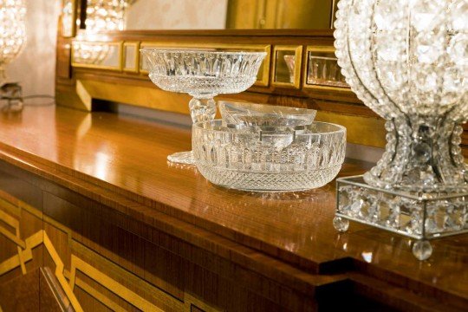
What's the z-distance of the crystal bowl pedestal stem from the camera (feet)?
6.4 feet
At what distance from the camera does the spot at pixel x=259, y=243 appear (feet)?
4.7 feet
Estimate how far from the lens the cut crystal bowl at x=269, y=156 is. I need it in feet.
5.3 feet
